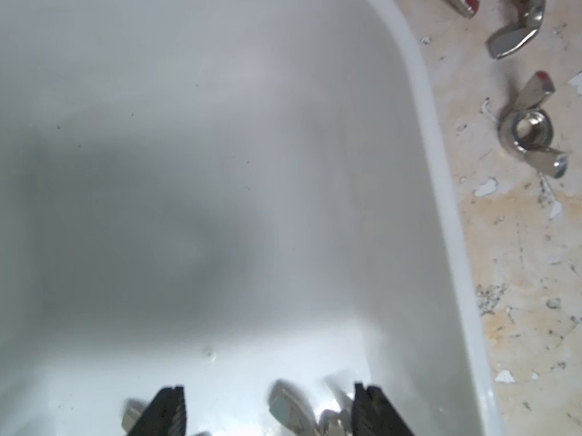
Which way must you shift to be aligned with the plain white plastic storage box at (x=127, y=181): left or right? Left
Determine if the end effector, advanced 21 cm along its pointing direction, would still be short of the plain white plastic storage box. No
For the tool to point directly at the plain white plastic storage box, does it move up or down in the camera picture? Up
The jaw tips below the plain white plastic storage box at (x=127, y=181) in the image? Yes
